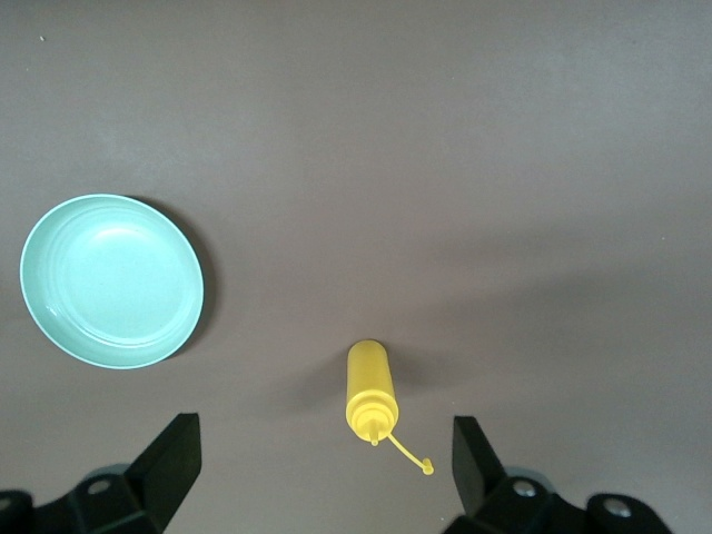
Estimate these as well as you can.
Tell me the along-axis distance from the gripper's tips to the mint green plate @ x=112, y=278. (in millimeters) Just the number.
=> 331
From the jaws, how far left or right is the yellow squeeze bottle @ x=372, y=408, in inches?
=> right: 1.0
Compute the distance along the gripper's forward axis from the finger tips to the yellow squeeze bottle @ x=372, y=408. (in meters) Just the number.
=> 0.211
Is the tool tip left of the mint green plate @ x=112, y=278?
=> No.
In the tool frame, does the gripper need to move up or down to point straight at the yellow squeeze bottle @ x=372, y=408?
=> down
